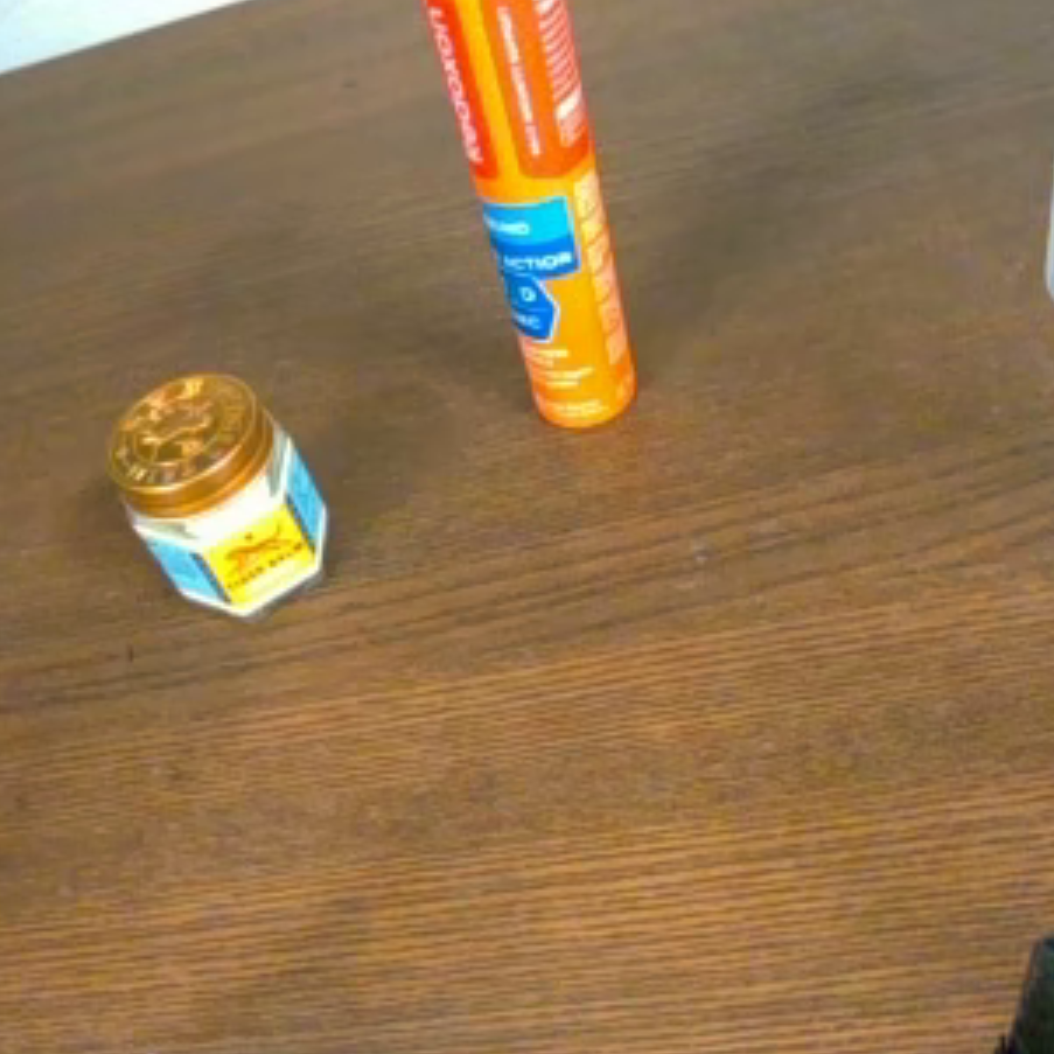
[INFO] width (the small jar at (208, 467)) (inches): 1.6
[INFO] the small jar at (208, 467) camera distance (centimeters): 26.1
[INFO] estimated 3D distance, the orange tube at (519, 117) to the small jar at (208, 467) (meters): 0.103
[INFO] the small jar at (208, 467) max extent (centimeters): 6.0
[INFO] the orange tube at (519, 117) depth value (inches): 9.4
